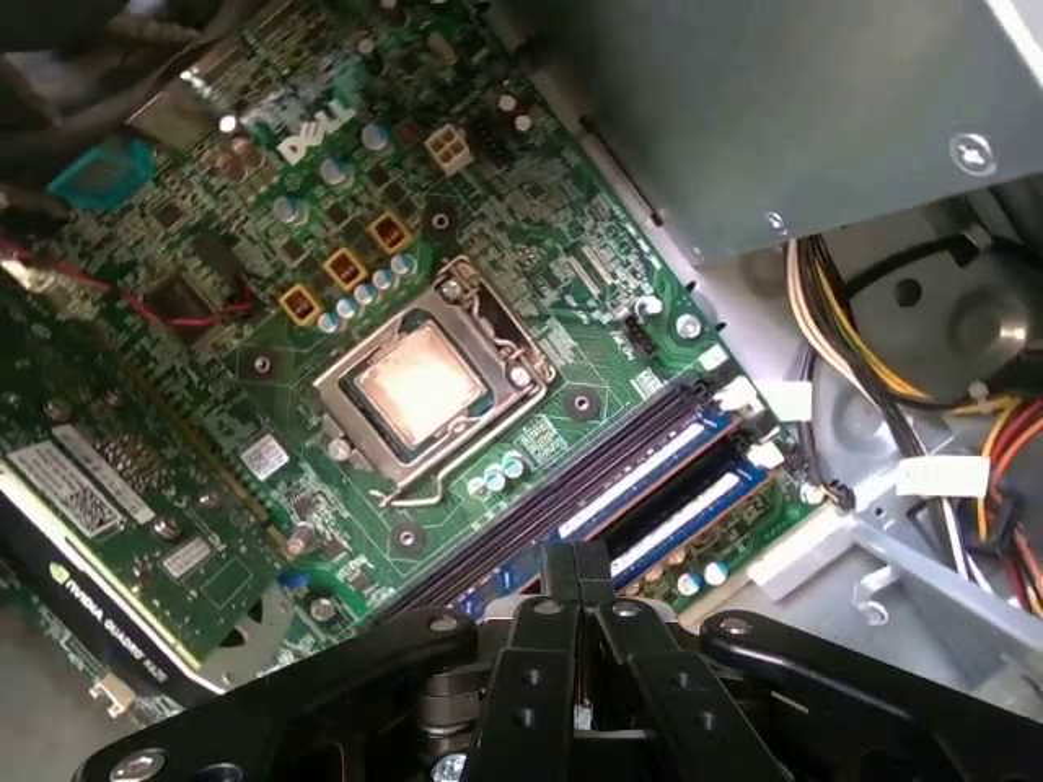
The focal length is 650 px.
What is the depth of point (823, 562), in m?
0.230
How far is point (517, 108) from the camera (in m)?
0.203
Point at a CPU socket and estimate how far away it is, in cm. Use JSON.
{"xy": [453, 367], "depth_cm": 20.8}
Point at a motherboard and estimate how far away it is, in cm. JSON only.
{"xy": [375, 349], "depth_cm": 20.7}
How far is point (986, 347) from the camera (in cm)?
22.9
